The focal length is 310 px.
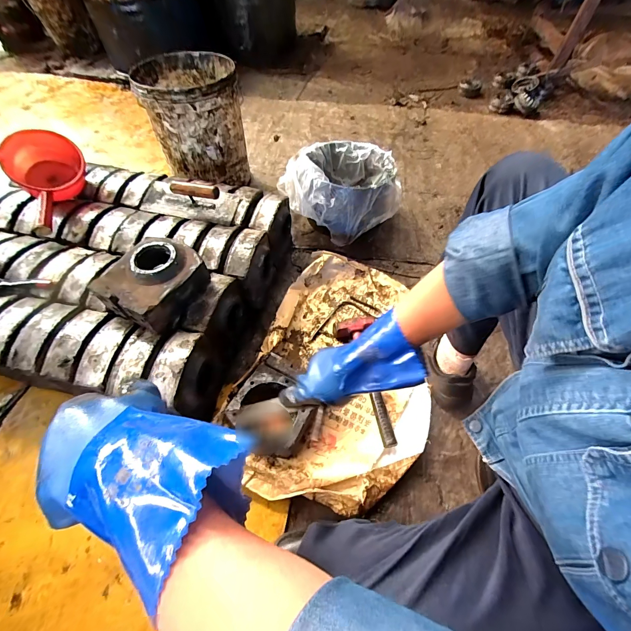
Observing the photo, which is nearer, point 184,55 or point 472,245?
point 472,245

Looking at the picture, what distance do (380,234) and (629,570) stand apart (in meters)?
0.96

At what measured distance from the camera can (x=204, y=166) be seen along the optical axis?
1.02 m

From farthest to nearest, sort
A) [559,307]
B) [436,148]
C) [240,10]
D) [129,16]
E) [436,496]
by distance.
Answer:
1. [240,10]
2. [129,16]
3. [436,148]
4. [436,496]
5. [559,307]

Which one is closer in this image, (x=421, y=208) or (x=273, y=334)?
(x=273, y=334)

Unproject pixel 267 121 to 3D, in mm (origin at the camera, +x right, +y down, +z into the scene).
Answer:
(-216, -872, 1431)

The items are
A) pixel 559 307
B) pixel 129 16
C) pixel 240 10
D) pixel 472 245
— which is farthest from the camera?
pixel 240 10

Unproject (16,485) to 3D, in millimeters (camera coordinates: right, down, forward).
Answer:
(-608, 346, 637)

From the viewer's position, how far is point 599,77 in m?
1.39

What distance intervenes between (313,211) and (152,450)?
87.0 centimetres

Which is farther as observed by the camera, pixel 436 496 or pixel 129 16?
pixel 129 16

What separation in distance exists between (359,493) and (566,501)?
1.521ft

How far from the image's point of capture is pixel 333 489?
2.012ft

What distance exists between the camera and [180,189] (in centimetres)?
81.5

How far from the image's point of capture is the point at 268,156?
1.28 meters

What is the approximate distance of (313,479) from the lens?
0.61m

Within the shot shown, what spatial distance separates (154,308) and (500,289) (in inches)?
22.50

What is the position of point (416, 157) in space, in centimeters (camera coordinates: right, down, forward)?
(40.0, -62.1, 125.0)

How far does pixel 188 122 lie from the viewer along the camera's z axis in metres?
0.92

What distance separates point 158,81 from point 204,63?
0.16m

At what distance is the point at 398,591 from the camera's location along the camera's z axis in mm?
216

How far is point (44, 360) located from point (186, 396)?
28.5 cm

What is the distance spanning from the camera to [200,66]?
3.370 feet
